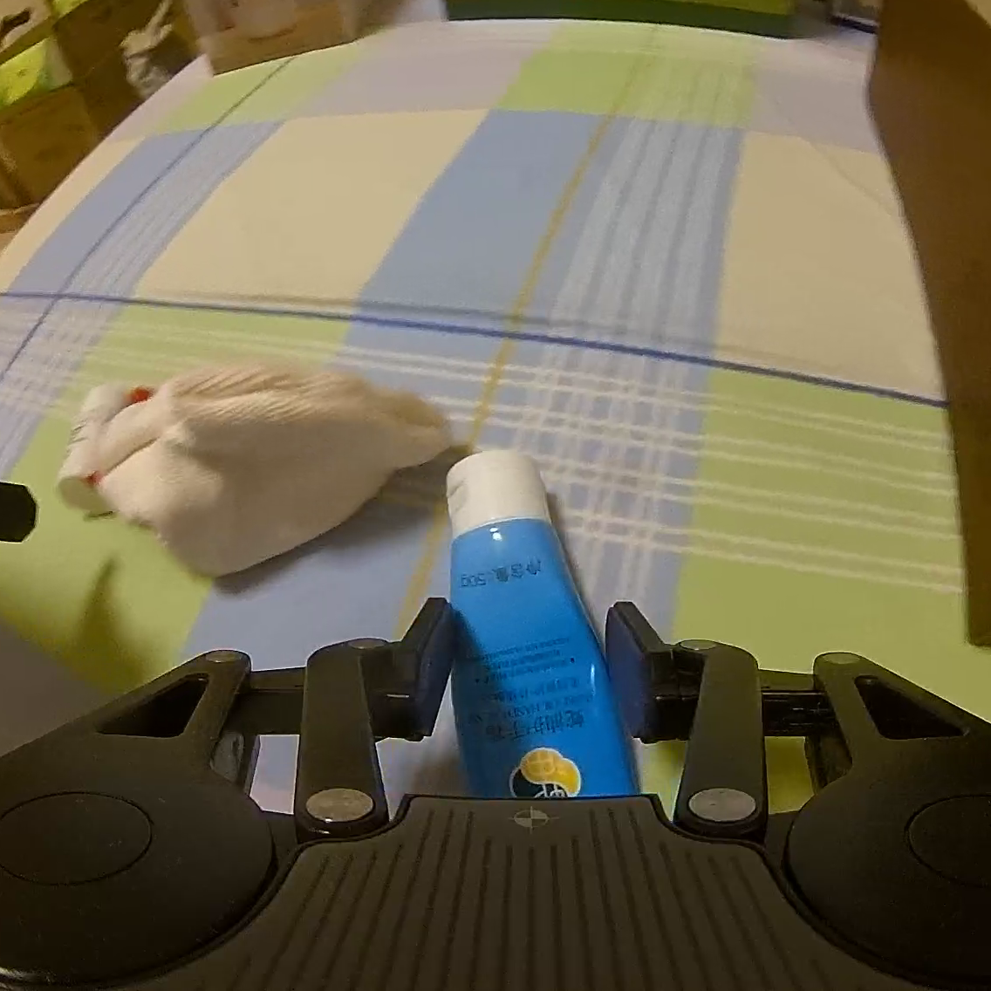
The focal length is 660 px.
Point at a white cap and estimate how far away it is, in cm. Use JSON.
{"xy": [489, 484], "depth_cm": 15.9}
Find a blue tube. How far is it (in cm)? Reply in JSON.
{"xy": [533, 701], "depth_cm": 12.6}
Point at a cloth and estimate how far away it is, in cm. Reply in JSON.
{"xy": [237, 465], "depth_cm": 16.7}
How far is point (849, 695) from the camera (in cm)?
7.7
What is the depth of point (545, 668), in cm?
12.9
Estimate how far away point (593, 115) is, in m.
0.328
